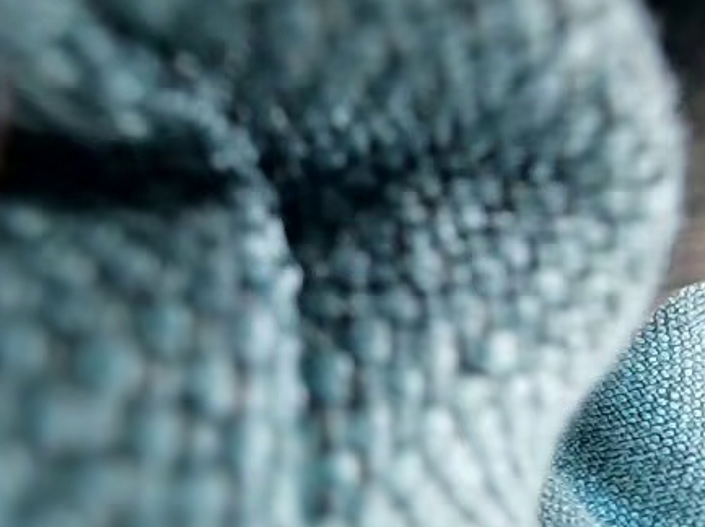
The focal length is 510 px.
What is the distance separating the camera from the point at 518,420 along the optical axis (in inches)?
2.73

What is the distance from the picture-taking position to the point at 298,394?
6.0cm

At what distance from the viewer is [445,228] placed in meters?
0.07

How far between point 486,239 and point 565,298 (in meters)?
0.01

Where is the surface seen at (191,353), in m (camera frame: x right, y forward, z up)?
(-0.018, 0.056, -0.010)

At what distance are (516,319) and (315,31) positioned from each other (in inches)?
1.73

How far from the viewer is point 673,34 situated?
5.9 cm

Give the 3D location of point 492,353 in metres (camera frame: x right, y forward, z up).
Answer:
(0.019, 0.067, -0.012)

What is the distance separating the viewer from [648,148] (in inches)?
2.69

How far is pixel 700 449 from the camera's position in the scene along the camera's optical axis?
75mm

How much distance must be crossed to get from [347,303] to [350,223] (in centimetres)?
1.2

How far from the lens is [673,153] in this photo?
72 mm

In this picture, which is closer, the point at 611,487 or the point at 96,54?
the point at 96,54

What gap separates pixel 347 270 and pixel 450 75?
0.090 feet

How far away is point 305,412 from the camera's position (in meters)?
0.06

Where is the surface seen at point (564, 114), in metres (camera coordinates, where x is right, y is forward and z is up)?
(0.027, 0.065, 0.019)

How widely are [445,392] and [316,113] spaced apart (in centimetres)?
3.9

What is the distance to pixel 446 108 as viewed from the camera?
6.7 centimetres
